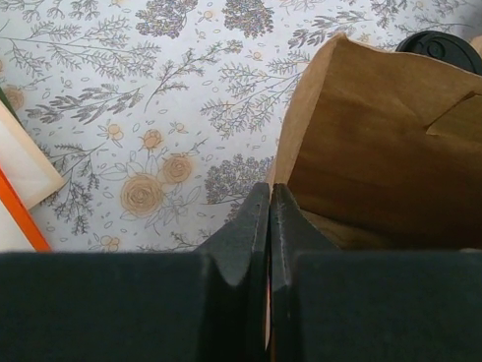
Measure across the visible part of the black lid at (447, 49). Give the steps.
Actual span: about 6.9 cm
Endpoints: (408, 38), (481, 59)
Span in the image = sqrt((481 - 408)^2 + (59 - 38)^2) = 76 px
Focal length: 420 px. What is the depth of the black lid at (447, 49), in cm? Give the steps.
Distance from the camera = focal length * actual span / span in the image = 420 * 6.9 / 76 = 38.1 cm
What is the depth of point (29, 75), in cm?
42.0
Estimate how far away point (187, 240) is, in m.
0.401
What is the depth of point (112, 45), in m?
0.444
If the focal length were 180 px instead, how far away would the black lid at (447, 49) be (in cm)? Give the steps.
Distance from the camera = focal length * actual span / span in the image = 180 * 6.9 / 76 = 16.3 cm
